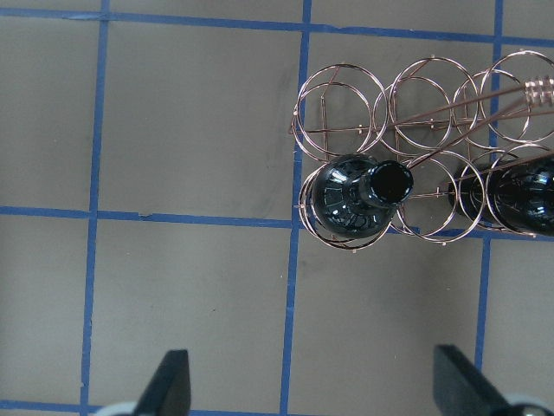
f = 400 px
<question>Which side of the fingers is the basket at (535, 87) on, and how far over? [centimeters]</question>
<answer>Right 10.2 centimeters.</answer>
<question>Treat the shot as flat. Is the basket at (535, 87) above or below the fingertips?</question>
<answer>Above.</answer>
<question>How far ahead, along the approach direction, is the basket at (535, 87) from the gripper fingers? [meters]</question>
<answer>0.026 meters.</answer>
